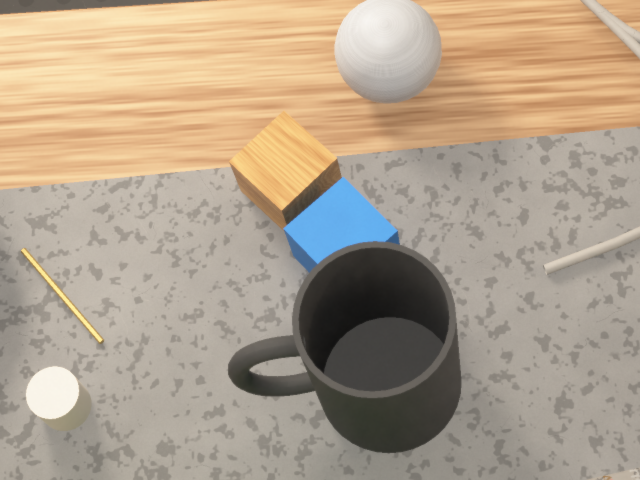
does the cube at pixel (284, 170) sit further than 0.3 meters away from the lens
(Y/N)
Y
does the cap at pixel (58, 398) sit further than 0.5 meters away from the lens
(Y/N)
Y
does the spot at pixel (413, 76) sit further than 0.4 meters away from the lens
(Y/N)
Y
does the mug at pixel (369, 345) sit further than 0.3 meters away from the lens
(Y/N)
Y
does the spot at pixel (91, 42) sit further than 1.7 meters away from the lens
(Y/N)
N
